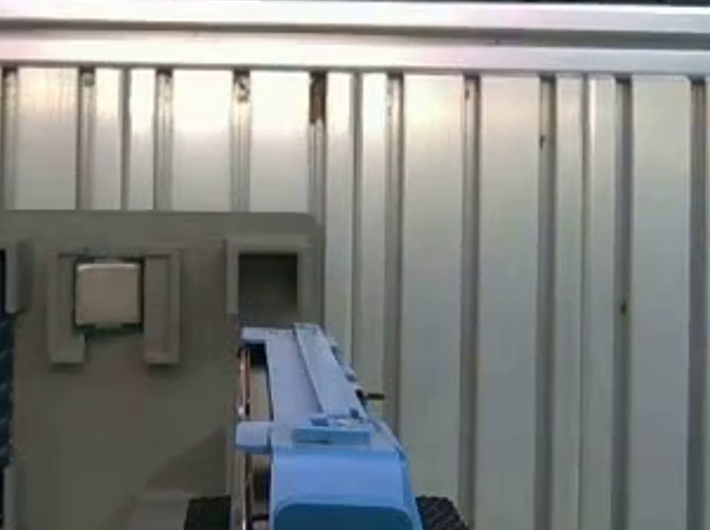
If a visual-servo error is the small grey chip at (104, 297)'s pixel position minus the disk's, does the x part of that error point left or right?
left
Would moving the disk rightward in the camera view bring it horizontally closer to the small grey chip at (104, 297)?
no
If the small grey chip at (104, 297) and the disk were slid sideways until both sat on one line of sight from the camera, which would be hidden behind the other, the disk or the small grey chip at (104, 297)?
the small grey chip
